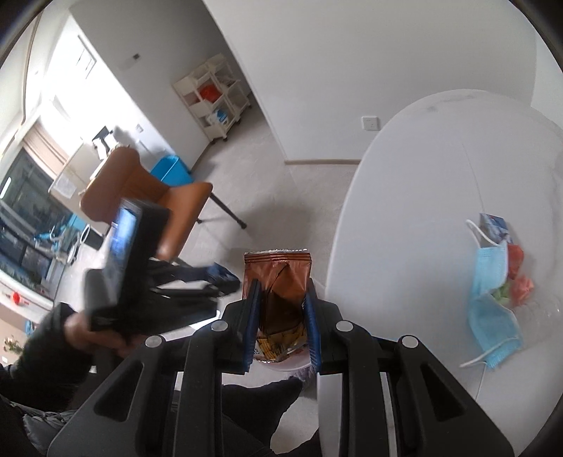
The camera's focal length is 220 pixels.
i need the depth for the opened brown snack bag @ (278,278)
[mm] 118
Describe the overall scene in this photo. The photo shows an indoor room with pale walls and floor, seen past the dark fingers of a gripper. A large white surface with a few crumpled items on it fills the right side, and a brown chair stands on the left. More furniture and a shelving unit are in the background.
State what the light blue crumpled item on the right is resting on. It is resting on the white table.
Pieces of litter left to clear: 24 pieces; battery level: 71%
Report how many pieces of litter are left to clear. 24 pieces
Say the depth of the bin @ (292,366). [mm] 453
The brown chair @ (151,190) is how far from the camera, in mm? 1112
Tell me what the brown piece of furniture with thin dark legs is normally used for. Sitting on.
